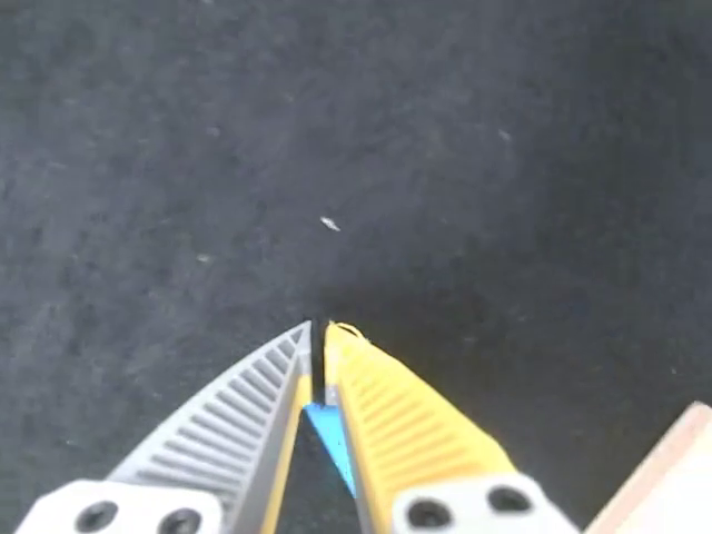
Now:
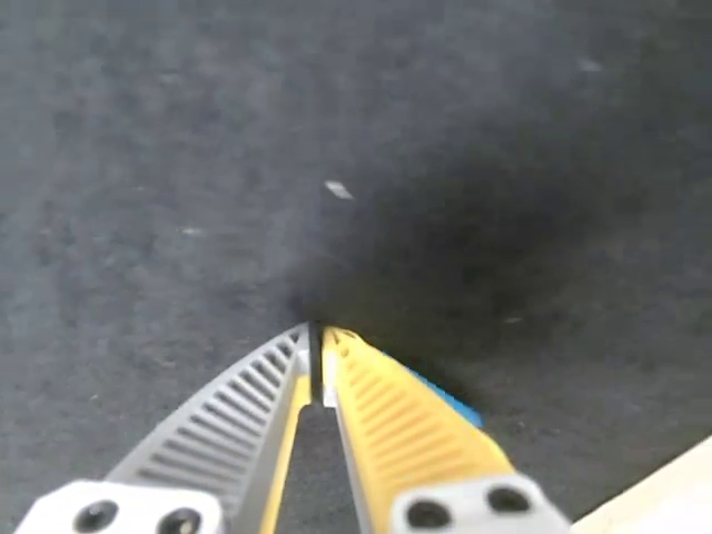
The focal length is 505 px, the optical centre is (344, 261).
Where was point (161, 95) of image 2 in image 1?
[199, 144]
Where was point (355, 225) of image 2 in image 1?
[344, 255]
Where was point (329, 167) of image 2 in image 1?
[325, 204]
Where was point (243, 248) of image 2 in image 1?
[248, 277]
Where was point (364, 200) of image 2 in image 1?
[351, 233]
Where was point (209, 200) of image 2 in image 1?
[225, 232]
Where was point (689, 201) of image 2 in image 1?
[596, 236]
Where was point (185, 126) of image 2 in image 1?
[214, 168]
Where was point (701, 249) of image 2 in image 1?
[613, 278]
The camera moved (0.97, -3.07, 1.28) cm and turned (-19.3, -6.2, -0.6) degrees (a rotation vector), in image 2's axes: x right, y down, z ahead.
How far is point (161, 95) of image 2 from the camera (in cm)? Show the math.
Same point in image 1: (199, 144)
Lens distortion: small
With the camera's turn undone = (199, 144) rotated by (19.3, 6.2, 0.6) degrees = (242, -54)
Disparity in y = -54 - 95 = -149 px
Pixels from centre = -54 - 261 = -315 px
Depth = (focal length * move down - pixels from centre * move ahead) / disparity = (505 * (-3.07) - (-315) * 1.28) / (-149) = (-1550.35 - (-403.2)) / (-149) = -1147.15 / (-149) = 7.7 cm
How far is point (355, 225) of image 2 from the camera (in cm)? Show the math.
Same point in image 1: (344, 255)
Lens distortion: small
With the camera's turn undone = (344, 255) rotated by (19.3, 6.2, 0.6) degrees = (402, 77)
Disparity in y = 77 - 225 = -148 px
Pixels from centre = 77 - 261 = -184 px
Depth = (focal length * move down - pixels from centre * move ahead) / disparity = (505 * (-3.07) - (-184) * 1.28) / (-148) = (-1550.35 - (-235.52)) / (-148) = -1314.83 / (-148) = 8.9 cm
